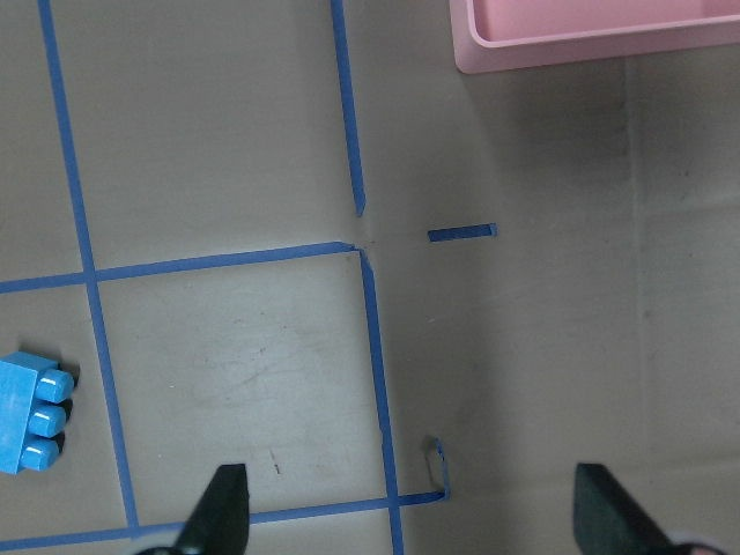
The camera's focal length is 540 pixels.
Prompt: my fingertips and the blue brick at pixel <35, 384>: how far apart? Tell me briefly.
Response: It's 41.6 cm.

